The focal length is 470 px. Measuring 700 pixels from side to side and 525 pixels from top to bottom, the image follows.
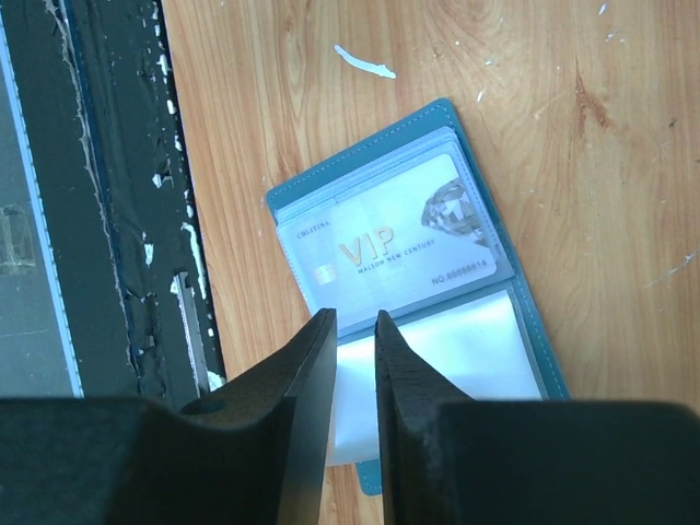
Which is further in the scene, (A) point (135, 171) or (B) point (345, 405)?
(A) point (135, 171)

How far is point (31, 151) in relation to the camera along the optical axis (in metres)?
0.309

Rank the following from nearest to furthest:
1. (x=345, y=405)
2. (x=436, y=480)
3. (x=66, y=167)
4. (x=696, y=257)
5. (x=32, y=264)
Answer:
(x=436, y=480) < (x=696, y=257) < (x=345, y=405) < (x=66, y=167) < (x=32, y=264)

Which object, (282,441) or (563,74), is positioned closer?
(282,441)

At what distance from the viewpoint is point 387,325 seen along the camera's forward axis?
0.425 ft

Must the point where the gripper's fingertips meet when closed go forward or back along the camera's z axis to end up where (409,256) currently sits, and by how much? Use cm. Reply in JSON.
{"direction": "forward", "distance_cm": 5.6}

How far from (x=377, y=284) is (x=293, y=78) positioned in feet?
0.360

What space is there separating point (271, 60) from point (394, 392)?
20.1 cm

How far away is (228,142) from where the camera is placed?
0.252 metres

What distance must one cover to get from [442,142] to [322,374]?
119mm

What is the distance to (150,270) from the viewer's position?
289 mm

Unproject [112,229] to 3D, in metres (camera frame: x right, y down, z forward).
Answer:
(-0.145, -0.021, 0.294)

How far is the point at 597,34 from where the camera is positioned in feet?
0.581

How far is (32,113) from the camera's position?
0.303m

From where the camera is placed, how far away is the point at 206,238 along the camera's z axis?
10.53 inches

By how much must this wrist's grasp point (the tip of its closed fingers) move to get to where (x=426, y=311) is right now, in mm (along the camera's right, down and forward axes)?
(33, 3, 59)

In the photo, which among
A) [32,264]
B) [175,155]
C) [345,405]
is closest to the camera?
[345,405]

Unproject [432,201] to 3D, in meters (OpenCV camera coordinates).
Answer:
(0.035, -0.026, 0.197)

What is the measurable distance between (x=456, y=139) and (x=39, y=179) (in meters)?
0.270

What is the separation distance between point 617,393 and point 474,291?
7.4 cm

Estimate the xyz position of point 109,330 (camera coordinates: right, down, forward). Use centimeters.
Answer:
(-15.2, 4.3, 30.5)

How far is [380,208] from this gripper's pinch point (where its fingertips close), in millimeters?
73

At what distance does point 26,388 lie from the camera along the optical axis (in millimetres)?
350

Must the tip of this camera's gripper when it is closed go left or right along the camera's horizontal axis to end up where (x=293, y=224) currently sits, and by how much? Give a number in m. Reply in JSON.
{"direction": "left", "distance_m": 0.027}

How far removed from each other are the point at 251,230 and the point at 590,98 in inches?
6.78

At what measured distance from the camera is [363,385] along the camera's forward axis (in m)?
0.219

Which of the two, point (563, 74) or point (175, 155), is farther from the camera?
point (175, 155)
